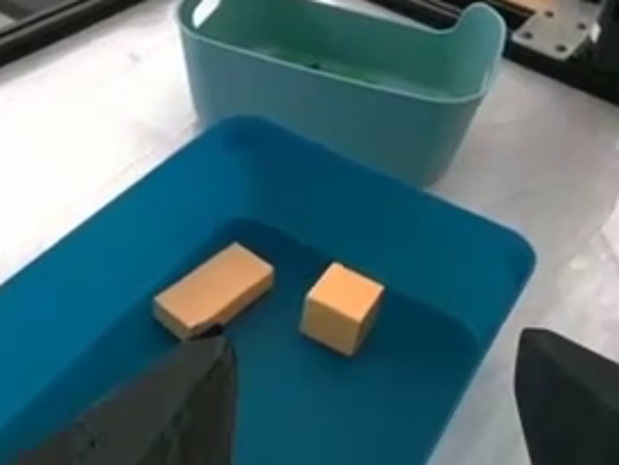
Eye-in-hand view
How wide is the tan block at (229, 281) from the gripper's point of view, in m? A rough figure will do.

My estimate is 0.03 meters.

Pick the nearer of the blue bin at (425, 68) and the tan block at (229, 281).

I'd say the tan block.

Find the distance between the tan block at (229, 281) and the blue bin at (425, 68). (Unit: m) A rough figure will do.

approx 0.26 meters

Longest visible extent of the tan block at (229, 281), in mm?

I'd say 64 millimeters.

